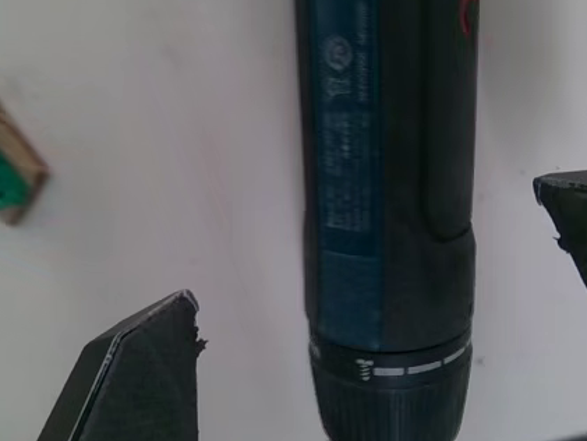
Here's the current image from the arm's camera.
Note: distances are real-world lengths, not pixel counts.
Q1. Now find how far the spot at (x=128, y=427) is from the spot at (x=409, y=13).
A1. I get 80 millimeters.

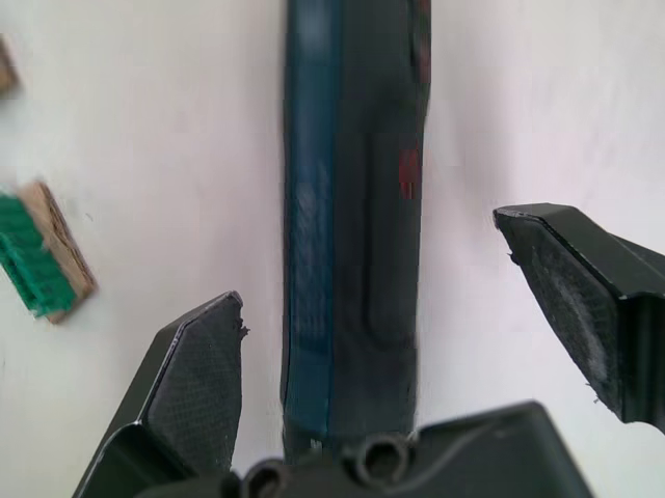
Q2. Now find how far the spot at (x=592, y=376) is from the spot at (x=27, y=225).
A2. I get 166 millimeters.

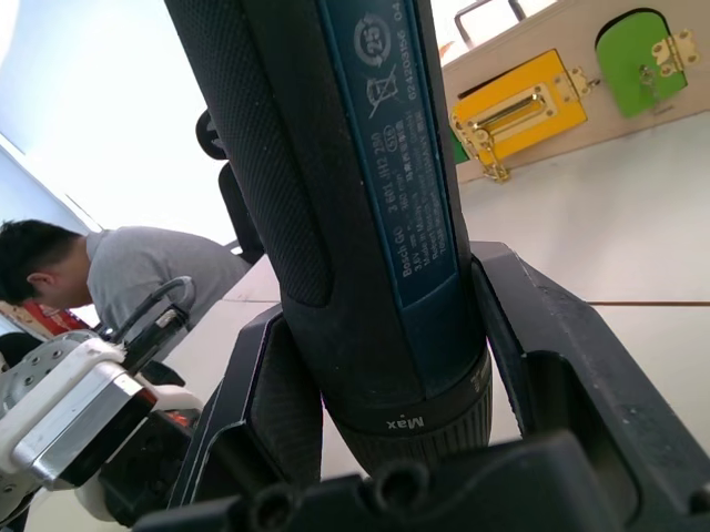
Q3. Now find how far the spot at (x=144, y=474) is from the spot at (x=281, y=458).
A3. I get 130 millimeters.

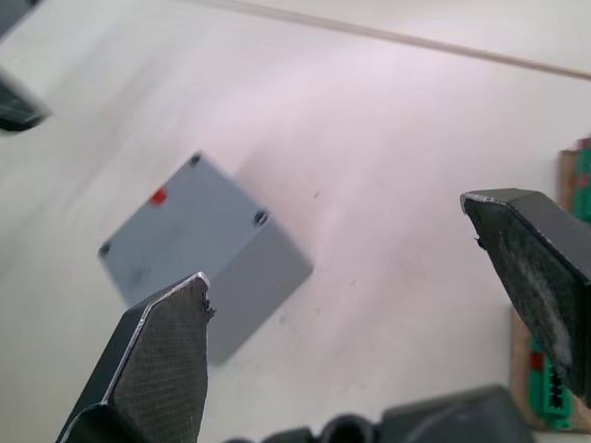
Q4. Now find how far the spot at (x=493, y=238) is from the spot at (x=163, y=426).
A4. I get 77 millimeters.

